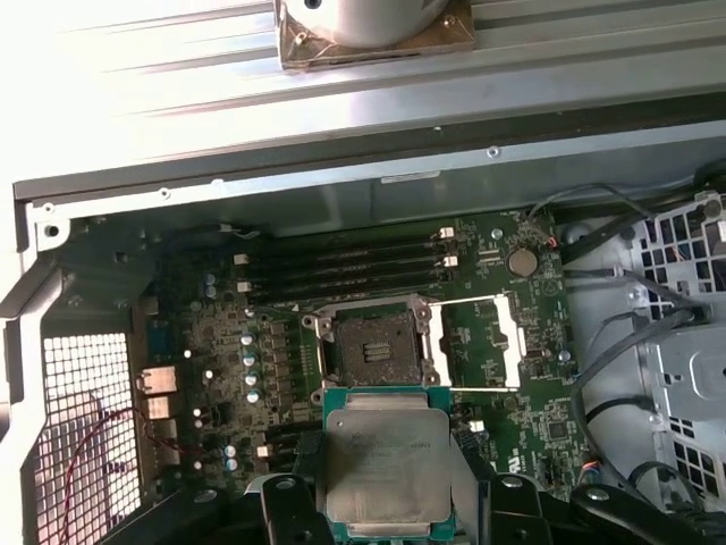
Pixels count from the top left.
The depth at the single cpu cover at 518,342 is 277 mm.
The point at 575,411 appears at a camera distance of 313 mm.
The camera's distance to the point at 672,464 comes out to 326 mm.
